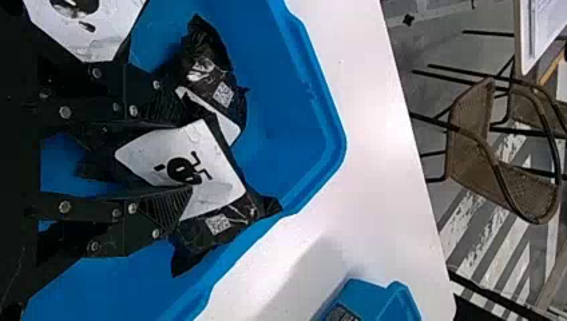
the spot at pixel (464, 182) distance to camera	53 inches.
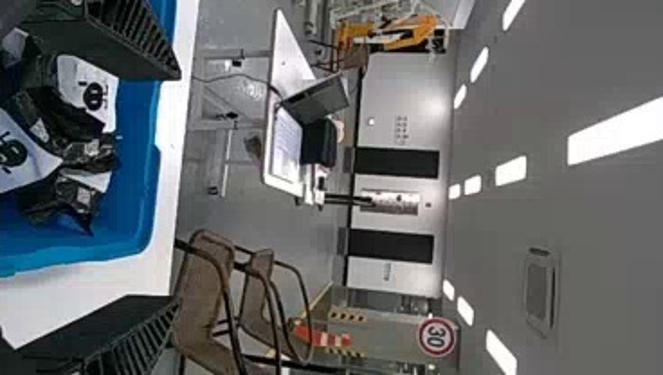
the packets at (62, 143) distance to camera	13 inches.
